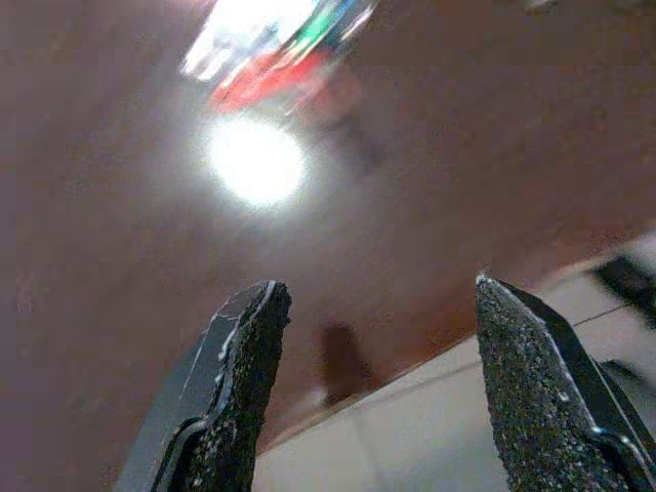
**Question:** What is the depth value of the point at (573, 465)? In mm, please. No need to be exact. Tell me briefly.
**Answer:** Looks like 66 millimeters.

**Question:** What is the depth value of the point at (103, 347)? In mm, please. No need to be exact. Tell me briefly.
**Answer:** Looks like 167 millimeters.

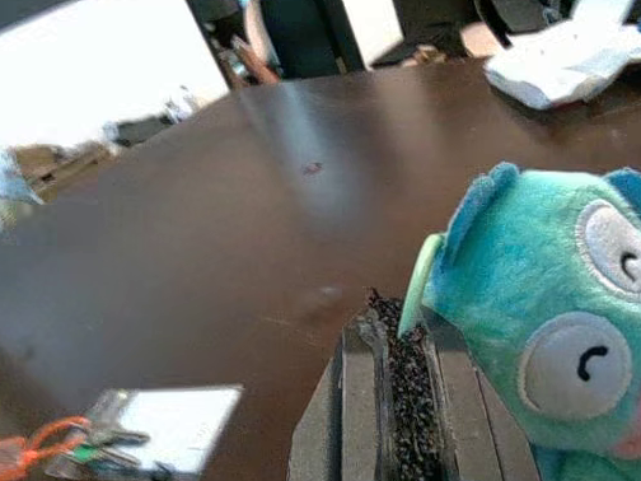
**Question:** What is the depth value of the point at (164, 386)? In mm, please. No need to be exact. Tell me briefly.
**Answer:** Looks like 334 millimeters.

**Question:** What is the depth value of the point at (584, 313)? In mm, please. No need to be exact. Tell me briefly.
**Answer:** Looks like 99 millimeters.

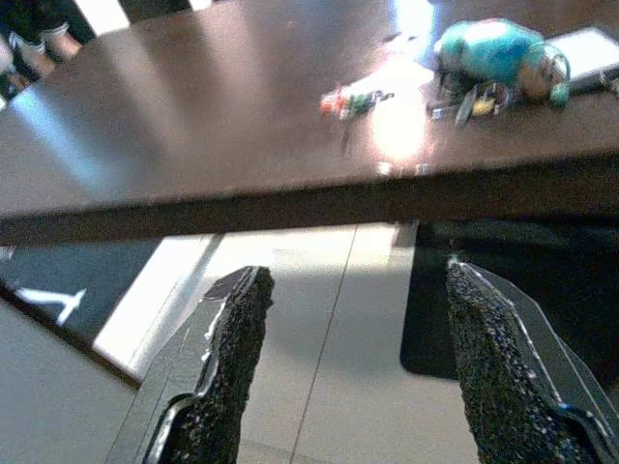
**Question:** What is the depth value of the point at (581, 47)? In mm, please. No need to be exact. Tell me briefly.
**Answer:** Looks like 347 millimeters.

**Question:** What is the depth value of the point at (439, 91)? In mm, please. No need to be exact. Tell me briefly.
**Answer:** Looks like 384 millimeters.

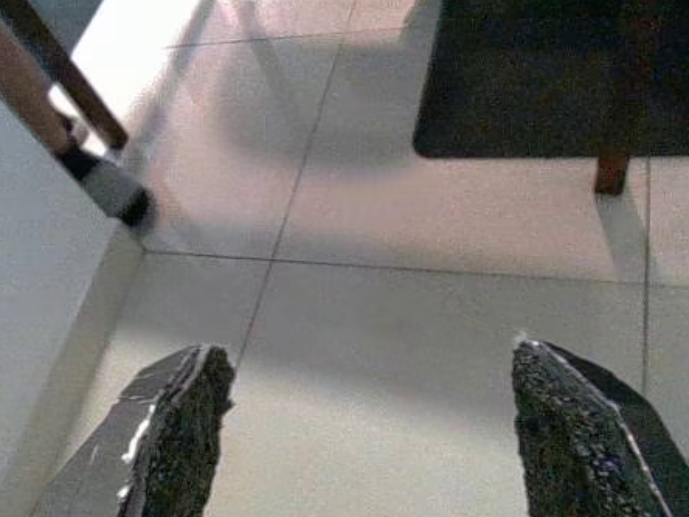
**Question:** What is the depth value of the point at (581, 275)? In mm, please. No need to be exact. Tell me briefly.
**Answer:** Looks like 864 millimeters.

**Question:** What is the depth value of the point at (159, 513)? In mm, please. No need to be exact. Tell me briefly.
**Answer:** Looks like 75 millimeters.

